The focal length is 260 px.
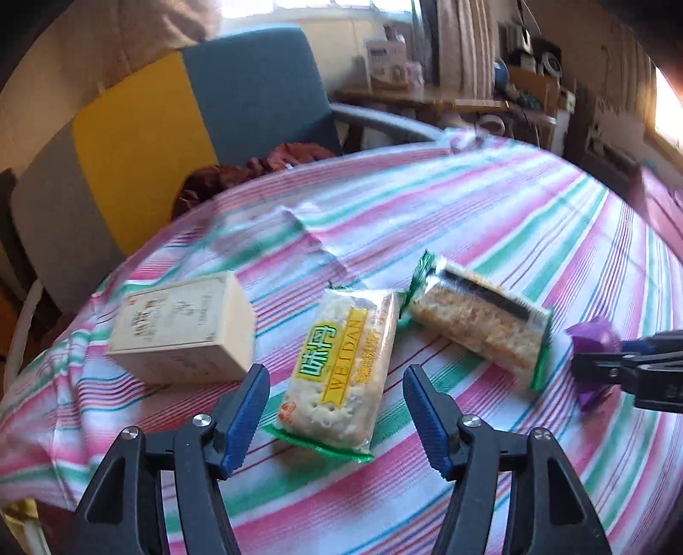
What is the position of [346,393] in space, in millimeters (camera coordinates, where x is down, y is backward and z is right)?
(48, -126, 5)

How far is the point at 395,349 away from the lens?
0.160 m

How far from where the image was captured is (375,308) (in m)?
0.156

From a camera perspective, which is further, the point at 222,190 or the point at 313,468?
the point at 222,190

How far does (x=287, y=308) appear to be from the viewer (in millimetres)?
188

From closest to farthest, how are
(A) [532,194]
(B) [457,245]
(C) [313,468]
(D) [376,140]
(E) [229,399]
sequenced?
(E) [229,399] < (C) [313,468] < (B) [457,245] < (A) [532,194] < (D) [376,140]

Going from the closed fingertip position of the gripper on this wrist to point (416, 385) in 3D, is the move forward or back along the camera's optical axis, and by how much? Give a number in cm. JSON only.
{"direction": "back", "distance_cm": 3.3}

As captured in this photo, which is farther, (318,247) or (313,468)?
(318,247)

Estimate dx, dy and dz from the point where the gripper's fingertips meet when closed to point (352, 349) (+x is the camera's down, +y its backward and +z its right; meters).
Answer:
(-0.007, -0.010, 0.009)

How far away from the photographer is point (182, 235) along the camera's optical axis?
0.264 m

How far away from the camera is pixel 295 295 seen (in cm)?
19.5

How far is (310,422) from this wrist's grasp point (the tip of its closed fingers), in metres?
0.031

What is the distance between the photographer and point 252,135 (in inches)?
23.54

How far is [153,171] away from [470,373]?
78.1cm

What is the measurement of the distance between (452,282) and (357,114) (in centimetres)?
64.9

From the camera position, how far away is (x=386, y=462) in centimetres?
11.7

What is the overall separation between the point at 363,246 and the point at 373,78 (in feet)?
3.101

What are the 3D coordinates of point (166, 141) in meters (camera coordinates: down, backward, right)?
(-0.409, -0.491, -0.444)

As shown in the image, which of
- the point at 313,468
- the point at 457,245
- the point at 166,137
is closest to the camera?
the point at 313,468

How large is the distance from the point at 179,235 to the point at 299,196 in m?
0.151

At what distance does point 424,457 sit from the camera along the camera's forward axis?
4.53 inches

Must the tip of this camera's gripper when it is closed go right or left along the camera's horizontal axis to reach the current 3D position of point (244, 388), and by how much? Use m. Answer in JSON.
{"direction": "left", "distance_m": 0.035}

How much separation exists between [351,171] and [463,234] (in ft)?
0.549

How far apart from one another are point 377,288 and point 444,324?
58mm

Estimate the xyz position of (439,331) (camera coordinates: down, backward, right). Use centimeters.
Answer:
(2.2, -15.7, 6.6)

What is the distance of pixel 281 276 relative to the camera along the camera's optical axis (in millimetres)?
207

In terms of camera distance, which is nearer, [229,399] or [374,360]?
[229,399]
